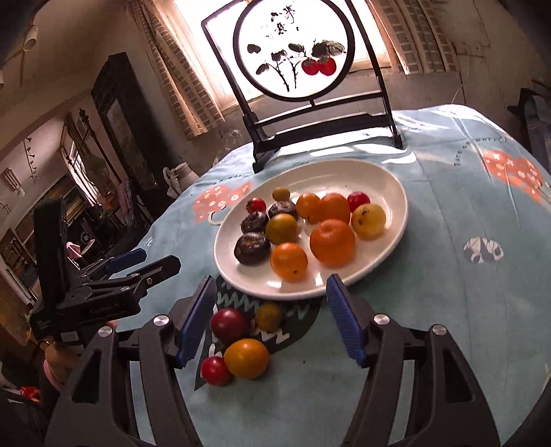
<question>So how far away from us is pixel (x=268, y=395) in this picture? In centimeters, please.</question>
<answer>13.5</answer>
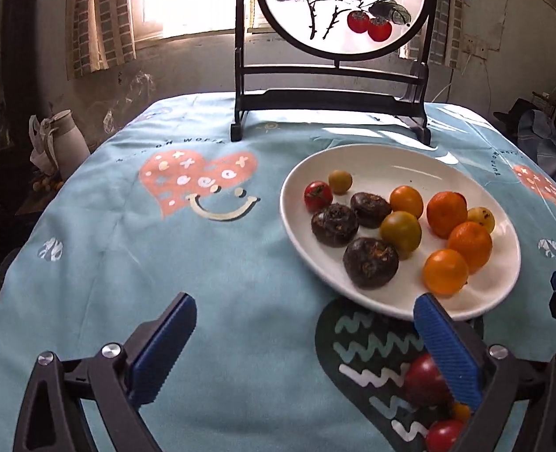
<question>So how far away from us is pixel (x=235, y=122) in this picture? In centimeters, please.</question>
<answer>42.0</answer>
